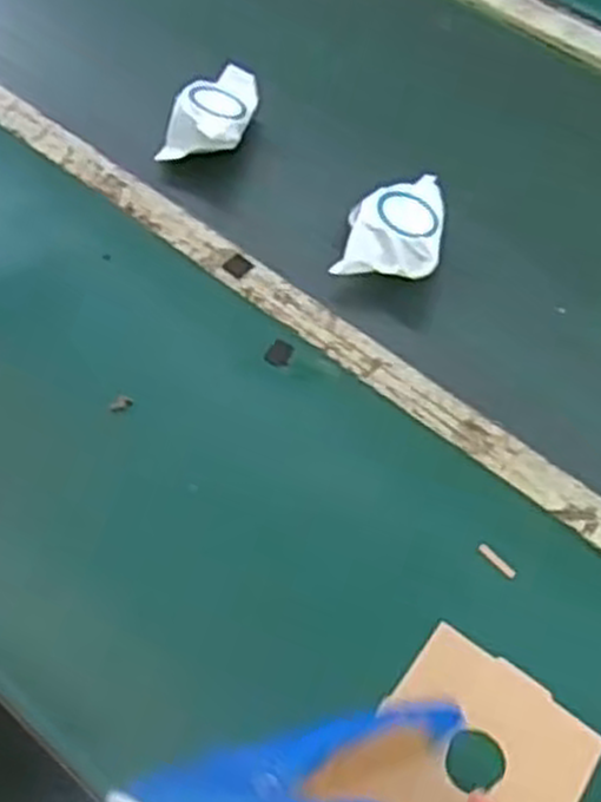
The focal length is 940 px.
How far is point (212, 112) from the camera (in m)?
0.840
